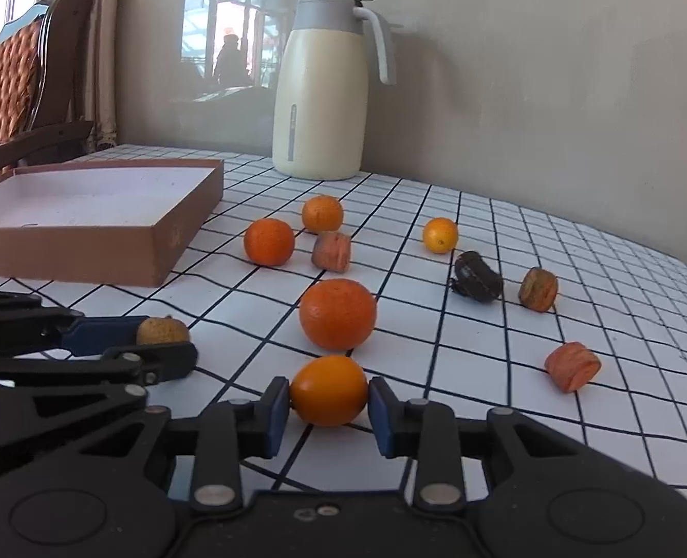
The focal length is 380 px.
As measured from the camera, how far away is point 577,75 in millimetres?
456

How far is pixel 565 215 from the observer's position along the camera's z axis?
55.6 cm

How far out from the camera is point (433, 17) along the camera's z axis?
49.3 cm

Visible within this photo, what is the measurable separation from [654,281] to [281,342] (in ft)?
1.526

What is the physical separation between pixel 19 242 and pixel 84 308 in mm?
92

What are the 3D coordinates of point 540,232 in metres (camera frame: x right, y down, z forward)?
(0.259, -0.063, 0.455)

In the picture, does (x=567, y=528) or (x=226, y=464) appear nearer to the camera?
(x=567, y=528)

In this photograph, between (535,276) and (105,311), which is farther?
(535,276)

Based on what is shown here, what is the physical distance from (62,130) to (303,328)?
77.9 centimetres

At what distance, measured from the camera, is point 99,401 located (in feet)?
0.312

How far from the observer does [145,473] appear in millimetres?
59

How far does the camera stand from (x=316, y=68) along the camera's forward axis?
0.456 metres

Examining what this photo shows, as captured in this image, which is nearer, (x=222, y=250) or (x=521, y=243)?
(x=222, y=250)

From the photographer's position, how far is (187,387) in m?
0.176

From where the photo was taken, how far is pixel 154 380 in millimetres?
152

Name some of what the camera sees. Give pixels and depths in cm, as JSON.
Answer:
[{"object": "small orange", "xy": [329, 391], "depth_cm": 13.2}]

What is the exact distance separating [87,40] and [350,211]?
78.4cm

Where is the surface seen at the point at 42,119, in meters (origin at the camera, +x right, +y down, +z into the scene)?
(-0.643, -0.356, 0.585)
